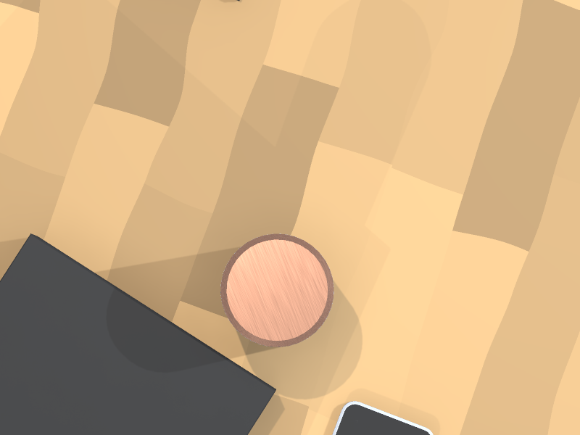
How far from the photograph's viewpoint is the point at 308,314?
1.348 metres

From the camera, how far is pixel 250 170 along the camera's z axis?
1463mm

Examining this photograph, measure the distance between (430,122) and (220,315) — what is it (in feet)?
0.662

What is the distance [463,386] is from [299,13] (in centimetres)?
28.8

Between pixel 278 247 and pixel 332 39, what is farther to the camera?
pixel 332 39

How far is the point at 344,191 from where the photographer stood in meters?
1.462

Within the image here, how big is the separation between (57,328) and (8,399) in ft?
0.193

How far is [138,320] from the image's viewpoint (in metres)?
1.417

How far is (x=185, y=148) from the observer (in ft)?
4.804

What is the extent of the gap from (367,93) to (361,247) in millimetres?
109

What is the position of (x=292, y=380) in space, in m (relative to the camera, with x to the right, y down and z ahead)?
(0.002, 0.114, 1.455)

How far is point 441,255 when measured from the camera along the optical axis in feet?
4.789

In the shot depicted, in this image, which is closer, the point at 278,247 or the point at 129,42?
the point at 278,247

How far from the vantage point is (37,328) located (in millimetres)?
1417

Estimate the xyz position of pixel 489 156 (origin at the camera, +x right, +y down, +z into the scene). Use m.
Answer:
(0.141, -0.043, 1.464)

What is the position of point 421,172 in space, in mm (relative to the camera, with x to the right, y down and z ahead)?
(93, -32, 1463)

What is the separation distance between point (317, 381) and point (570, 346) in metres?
0.180

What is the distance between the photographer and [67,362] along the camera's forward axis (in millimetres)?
1416

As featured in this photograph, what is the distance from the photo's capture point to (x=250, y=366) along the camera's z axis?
1455mm

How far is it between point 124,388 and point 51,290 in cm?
8.4
